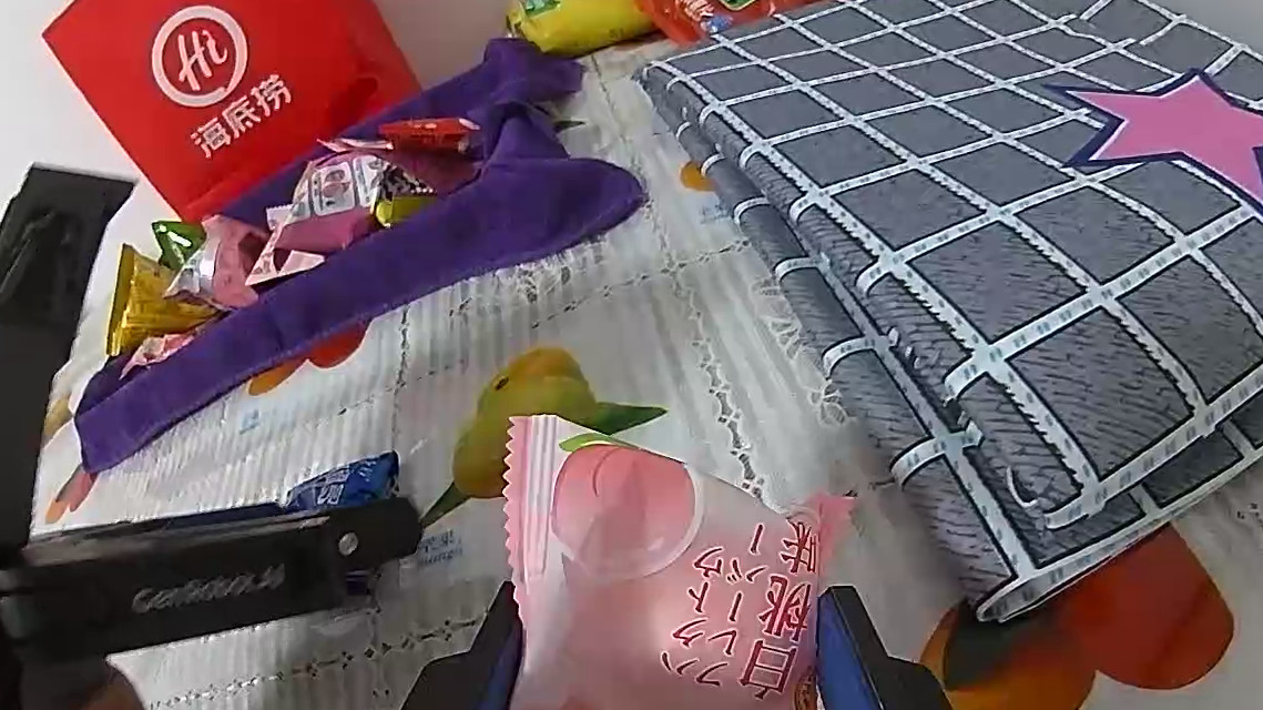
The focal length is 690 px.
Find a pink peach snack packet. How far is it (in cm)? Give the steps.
Location: (668, 595)
Opposite edges: (511, 565), (814, 610)
Span in the image = √((814 - 511)² + (610 - 565)²) = 306 px
Actual span ≈ 5.0 cm
Distance = focal length × actual span / span in the image = 690 × 5.0 / 306 = 11.3 cm
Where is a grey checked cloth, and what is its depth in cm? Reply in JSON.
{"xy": [1062, 350], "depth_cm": 14.4}
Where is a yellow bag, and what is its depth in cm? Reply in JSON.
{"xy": [582, 9], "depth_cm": 43.1}
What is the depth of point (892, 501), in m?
0.171
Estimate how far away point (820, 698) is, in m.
0.110
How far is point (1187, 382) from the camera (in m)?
0.131
